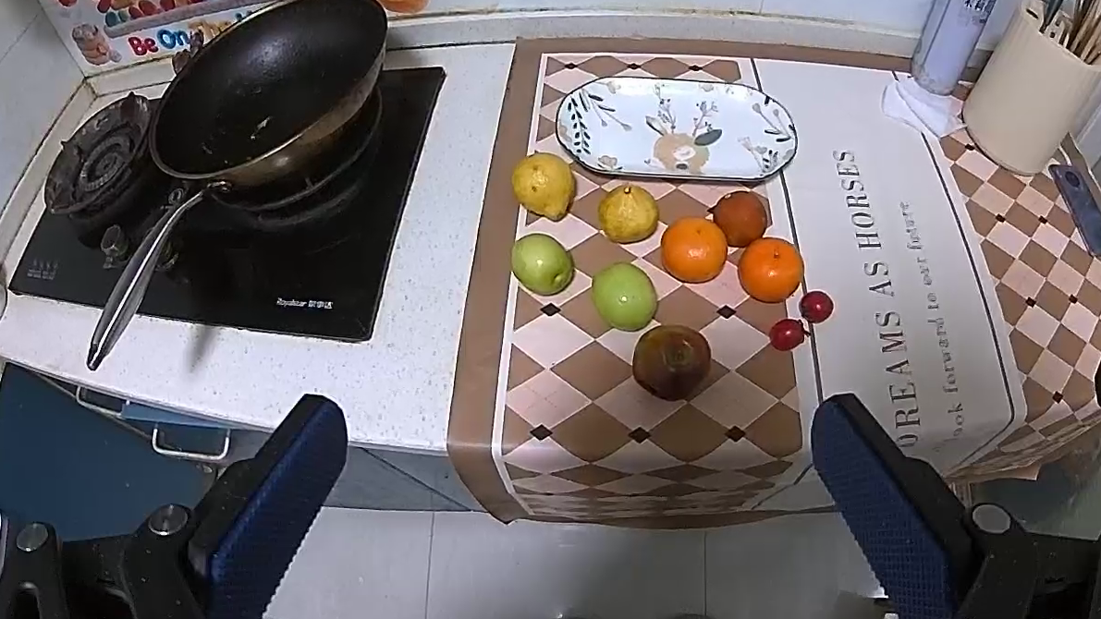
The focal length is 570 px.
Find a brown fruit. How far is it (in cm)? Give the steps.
Location: (671, 360)
Opposite edges: (651, 393), (691, 329)
Apparent span = sqrt((691 - 651)^2 + (393 - 329)^2) = 75 px
Actual span: about 6.3 cm
Depth = focal length * actual span / apparent span = 570 * 6.3 / 75 = 47.9 cm
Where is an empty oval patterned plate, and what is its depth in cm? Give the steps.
Location: (773, 123)
Opposite edges: (554, 123), (797, 134)
Apparent span = sqrt((797 - 554)^2 + (134 - 123)^2) = 243 px
Actual span: about 28.3 cm
Depth = focal length * actual span / apparent span = 570 * 28.3 / 243 = 66.4 cm
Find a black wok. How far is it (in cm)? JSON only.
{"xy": [269, 81], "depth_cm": 64.2}
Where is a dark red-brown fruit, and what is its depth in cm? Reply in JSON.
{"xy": [740, 217], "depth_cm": 52.7}
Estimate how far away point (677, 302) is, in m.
0.528
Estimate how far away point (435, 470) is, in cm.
52.2
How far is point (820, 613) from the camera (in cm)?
92.6
